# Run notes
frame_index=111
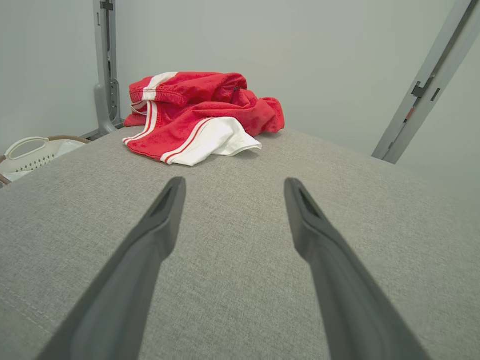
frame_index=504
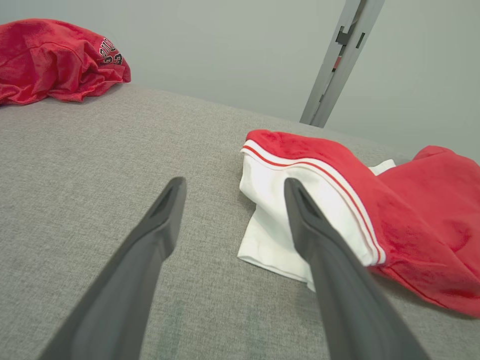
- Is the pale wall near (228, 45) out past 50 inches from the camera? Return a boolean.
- False
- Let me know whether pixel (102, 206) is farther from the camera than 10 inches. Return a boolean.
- False
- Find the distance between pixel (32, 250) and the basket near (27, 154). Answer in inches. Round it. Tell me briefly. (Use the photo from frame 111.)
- Estimated: 23 inches.
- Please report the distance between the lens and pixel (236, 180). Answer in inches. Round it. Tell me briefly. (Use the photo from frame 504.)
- 10 inches or so.
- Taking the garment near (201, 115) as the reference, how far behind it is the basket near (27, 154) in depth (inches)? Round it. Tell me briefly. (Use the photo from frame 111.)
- Roughly 9 inches farther from the camera.
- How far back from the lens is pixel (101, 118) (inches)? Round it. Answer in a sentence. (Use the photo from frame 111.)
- The depth is 33 inches.
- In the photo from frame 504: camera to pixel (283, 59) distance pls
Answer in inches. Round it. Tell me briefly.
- About 24 inches from the camera.
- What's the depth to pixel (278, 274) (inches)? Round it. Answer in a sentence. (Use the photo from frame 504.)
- I'd say 7 inches.
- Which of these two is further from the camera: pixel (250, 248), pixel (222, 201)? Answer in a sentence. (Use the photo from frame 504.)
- Pixel (222, 201), it's more distant.
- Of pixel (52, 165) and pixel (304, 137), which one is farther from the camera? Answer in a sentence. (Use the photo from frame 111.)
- The more distant is pixel (304, 137).
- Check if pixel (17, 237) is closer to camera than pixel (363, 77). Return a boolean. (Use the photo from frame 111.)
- True
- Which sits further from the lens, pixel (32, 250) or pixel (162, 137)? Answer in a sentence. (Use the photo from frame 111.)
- Pixel (162, 137) is deeper.
